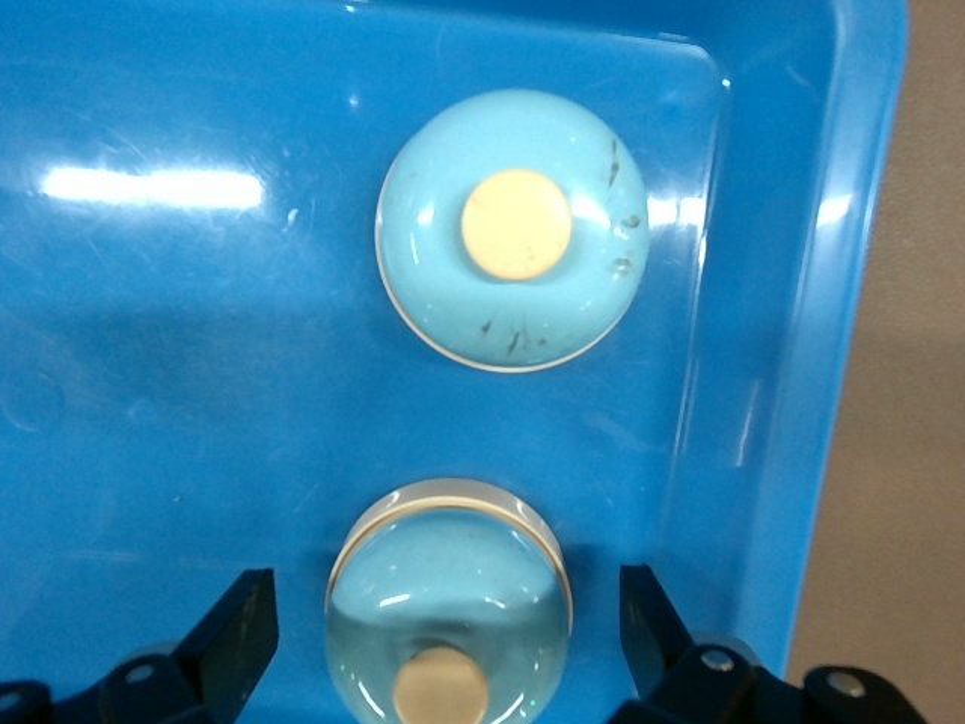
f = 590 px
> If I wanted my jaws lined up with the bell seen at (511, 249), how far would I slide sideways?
My estimate is 1.5 centimeters to the right.
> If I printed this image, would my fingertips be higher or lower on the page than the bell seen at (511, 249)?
The fingertips are lower in the image.
